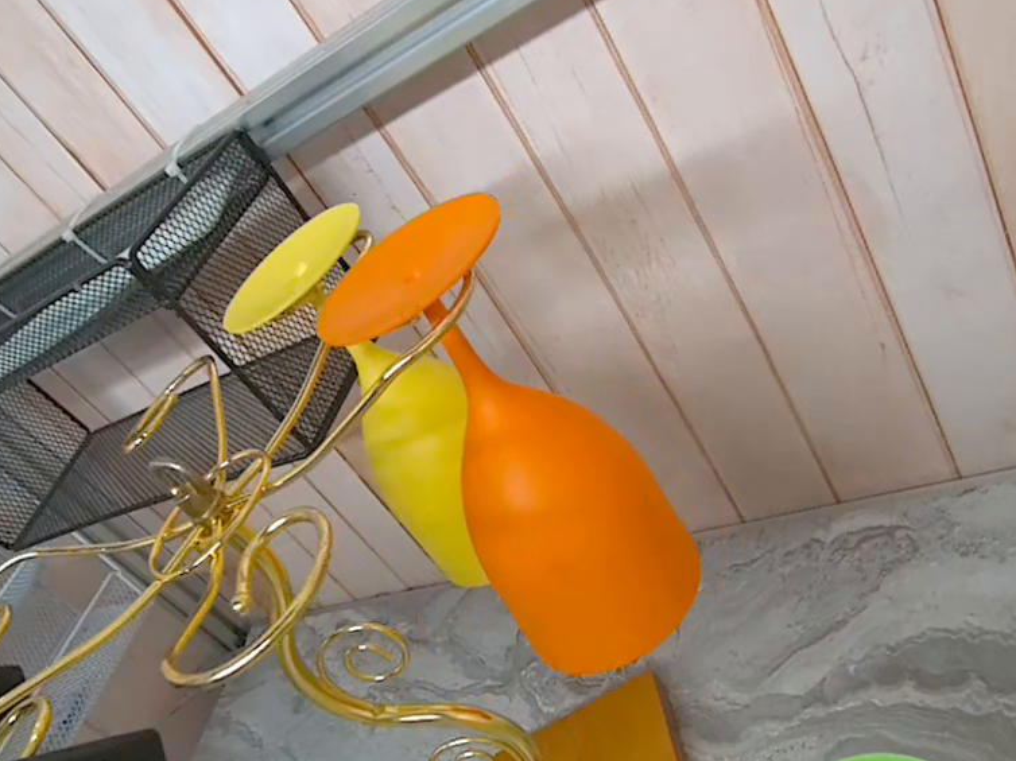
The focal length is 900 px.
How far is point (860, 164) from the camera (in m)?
0.466
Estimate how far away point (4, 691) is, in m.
0.312
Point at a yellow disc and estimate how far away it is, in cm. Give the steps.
Pixel: (303, 257)
Endpoints: (230, 333), (357, 206)
Size in the image = sqrt((357 - 230)^2 + (333 - 206)^2) = 180 px
Real size ≈ 7.8 cm
Depth = focal length * real size / size in the image = 900 * 7.8 / 180 = 39.0 cm
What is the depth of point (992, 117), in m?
0.431
